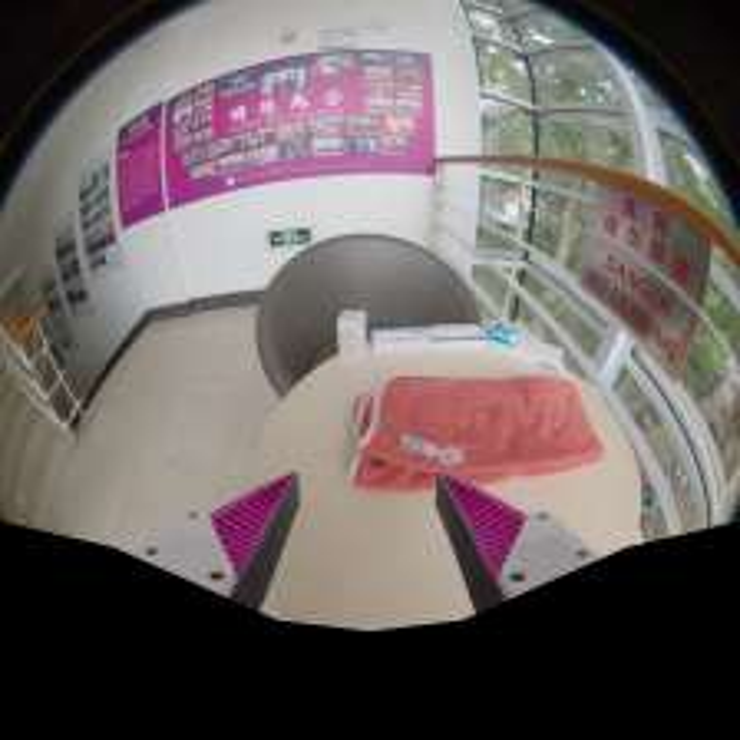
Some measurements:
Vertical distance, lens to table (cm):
30.7
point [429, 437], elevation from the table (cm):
2.0
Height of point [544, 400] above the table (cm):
2.8
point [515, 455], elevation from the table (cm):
2.2
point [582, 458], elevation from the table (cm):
2.0
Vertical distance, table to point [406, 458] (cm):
2.6
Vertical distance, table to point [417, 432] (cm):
2.2
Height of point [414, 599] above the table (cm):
0.0
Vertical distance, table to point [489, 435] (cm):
1.9
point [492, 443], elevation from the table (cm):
1.9
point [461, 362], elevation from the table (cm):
0.0
